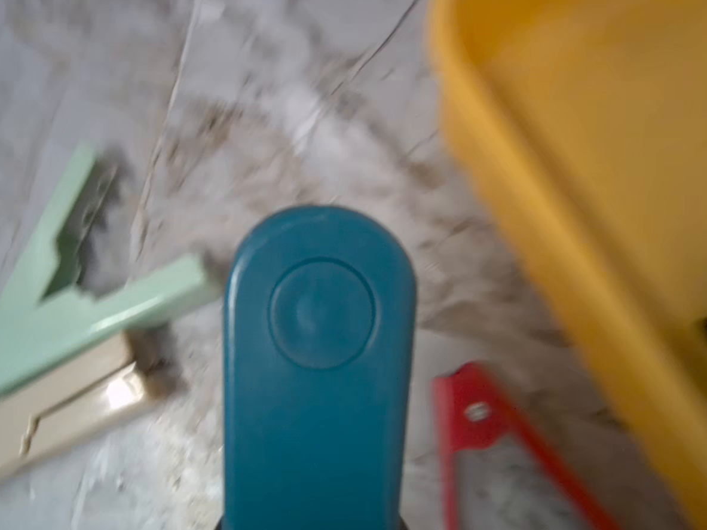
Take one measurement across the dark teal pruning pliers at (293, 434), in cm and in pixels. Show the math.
Actual size ≈ 3.1 cm
Edge pixels: (224, 434), (405, 435)
Size in pixels = √((405 − 224)² + (435 − 434)²) = 181 px
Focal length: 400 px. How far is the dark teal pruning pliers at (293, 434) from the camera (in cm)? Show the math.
Distance from the camera = focal length × actual size ÷ size in pixels = 400 × 3.1 ÷ 181 = 6.9 cm
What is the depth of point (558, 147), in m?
0.213
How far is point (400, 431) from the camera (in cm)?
6.8
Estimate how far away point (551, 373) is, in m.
0.194
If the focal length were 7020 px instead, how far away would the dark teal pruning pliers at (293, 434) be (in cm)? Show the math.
Distance from the camera = focal length × actual size ÷ size in pixels = 7020 × 3.1 ÷ 181 = 120.2 cm
